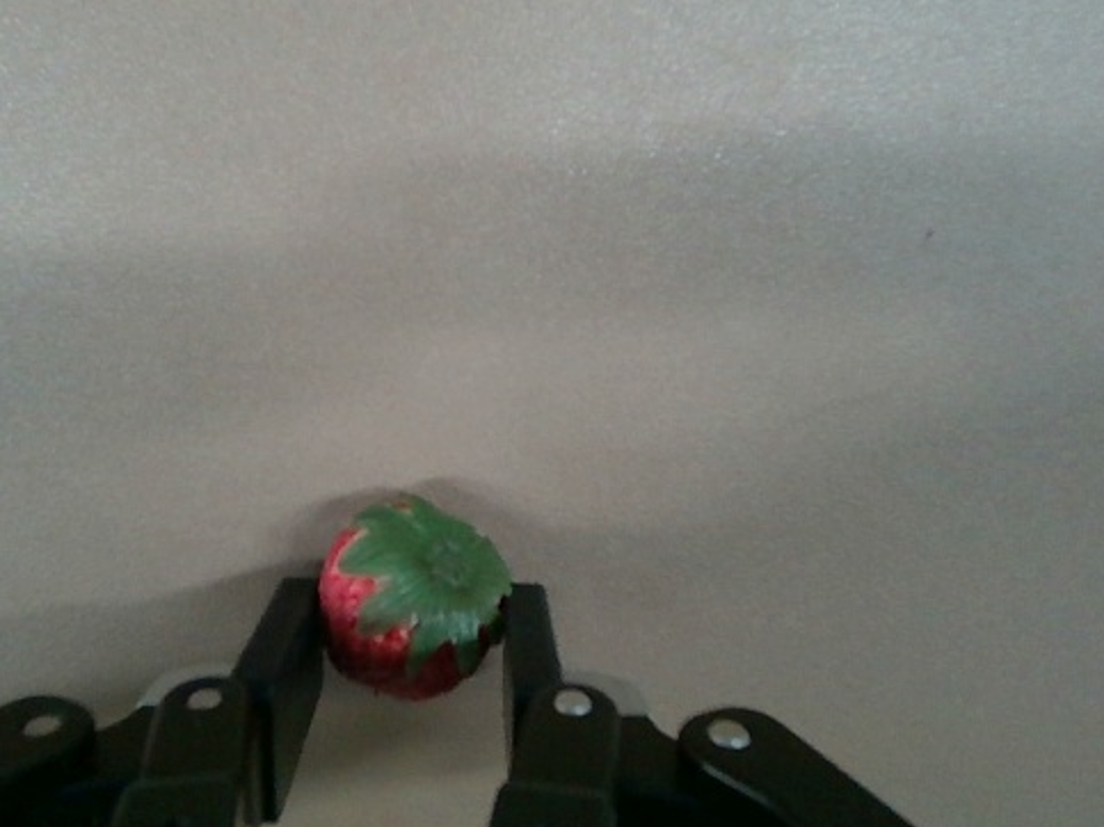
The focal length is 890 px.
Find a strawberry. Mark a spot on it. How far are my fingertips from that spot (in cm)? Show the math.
Where the fingertips would meet: pixel (408, 666), depth ≈ 16.4 cm
Strawberry: pixel (414, 583), depth ≈ 14.2 cm
Forward = object depth − fingertip depth = 14.2 − 16.4 = -2.2 cm
Right of the fingertips ≈ 0.2 cm
Down from the fingertips ≈ -2.2 cm
Straight-line distance = √(forward² + right² + down²) = √((-2.2)² + 0.2² + (-2.2)²) = 3.1 cm
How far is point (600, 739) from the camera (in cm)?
11.0
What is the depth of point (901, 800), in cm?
18.1
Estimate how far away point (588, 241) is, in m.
0.157
